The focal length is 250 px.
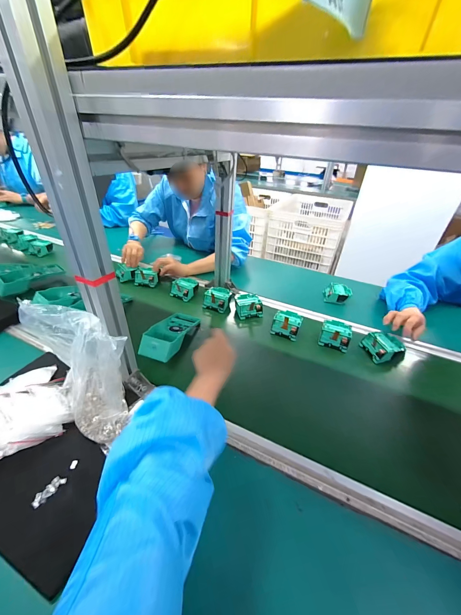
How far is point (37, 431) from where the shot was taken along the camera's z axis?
0.39m

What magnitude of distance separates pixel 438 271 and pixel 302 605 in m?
0.88

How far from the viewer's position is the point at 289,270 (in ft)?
3.51

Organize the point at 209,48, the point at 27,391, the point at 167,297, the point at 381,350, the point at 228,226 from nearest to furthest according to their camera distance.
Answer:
the point at 209,48 < the point at 27,391 < the point at 381,350 < the point at 228,226 < the point at 167,297

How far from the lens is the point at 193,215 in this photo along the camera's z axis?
1011mm

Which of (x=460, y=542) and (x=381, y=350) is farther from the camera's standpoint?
(x=381, y=350)

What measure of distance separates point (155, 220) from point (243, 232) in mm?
425

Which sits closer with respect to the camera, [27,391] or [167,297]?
[27,391]

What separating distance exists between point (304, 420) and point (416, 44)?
2.107ft

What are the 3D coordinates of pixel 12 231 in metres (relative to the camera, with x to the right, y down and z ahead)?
(-0.967, -0.335, 1.092)

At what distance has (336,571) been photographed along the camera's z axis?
1.041 feet

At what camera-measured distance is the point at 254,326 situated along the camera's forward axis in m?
0.72

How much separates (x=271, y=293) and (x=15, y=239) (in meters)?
1.13

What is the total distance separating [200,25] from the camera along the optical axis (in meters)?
0.25

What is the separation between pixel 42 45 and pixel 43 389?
0.48m

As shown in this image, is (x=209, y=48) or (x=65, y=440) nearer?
(x=209, y=48)

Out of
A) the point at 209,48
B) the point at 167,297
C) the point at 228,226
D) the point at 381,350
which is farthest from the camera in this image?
the point at 167,297

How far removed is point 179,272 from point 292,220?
92.2 centimetres

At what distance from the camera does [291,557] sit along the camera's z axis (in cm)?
33.4

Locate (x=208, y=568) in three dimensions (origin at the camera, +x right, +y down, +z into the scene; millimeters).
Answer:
(-29, 348, 328)

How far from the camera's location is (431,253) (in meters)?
0.83

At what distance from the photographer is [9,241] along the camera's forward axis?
3.536ft

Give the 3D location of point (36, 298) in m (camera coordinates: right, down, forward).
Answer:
(-0.531, -0.024, 0.677)
